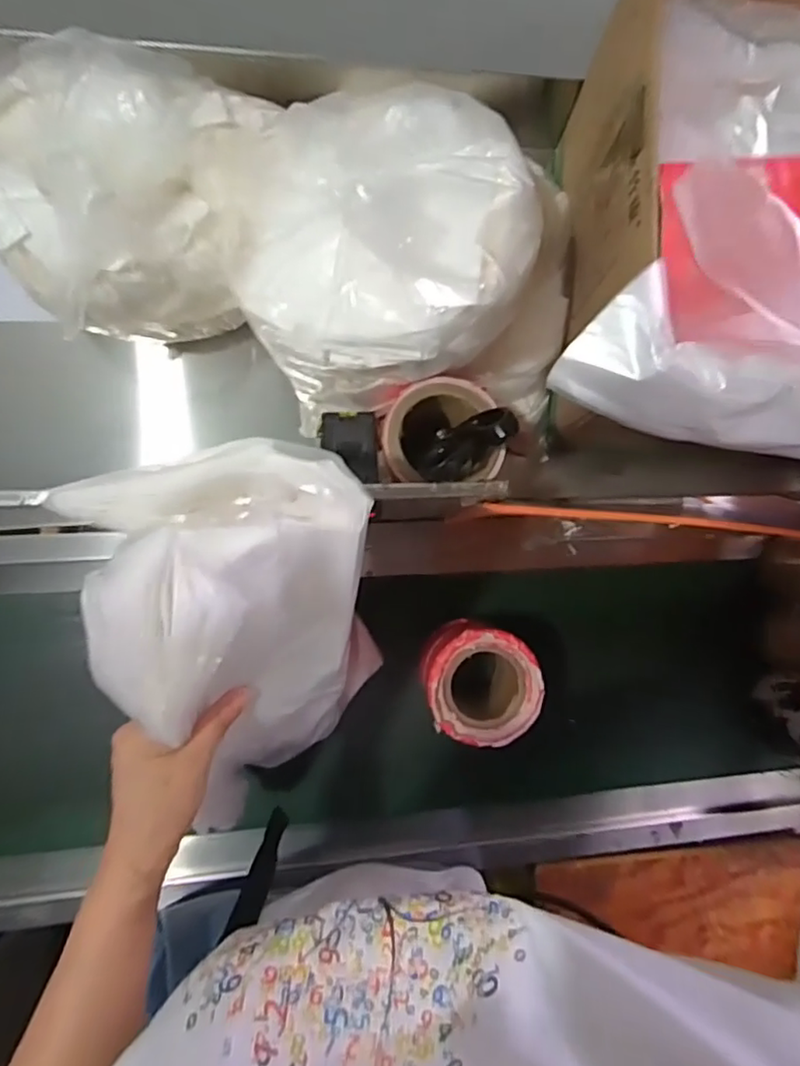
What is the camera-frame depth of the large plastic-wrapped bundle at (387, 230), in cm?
45.3
